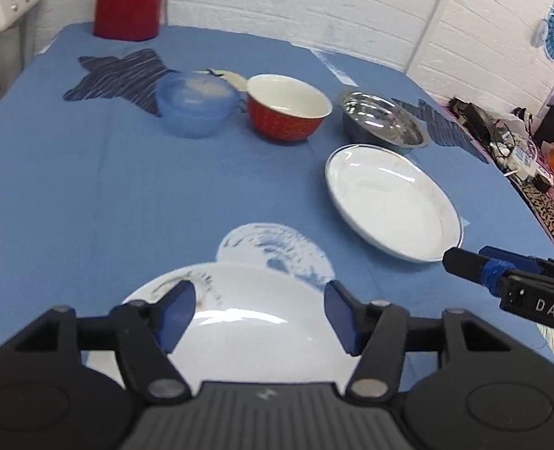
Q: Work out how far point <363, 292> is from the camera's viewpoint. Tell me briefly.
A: From the viewpoint of this photo, point <363, 292> is 30.0cm away.
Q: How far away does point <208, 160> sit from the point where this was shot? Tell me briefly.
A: In camera coordinates, point <208, 160> has a depth of 36.0cm.
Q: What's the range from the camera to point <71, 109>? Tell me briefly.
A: Looking through the camera, point <71, 109> is about 35.3cm away.
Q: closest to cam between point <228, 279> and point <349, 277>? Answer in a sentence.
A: Of point <228, 279> and point <349, 277>, nearest the camera position is point <228, 279>.
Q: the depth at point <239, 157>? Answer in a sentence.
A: The distance from the camera to point <239, 157> comes out to 37.9cm.
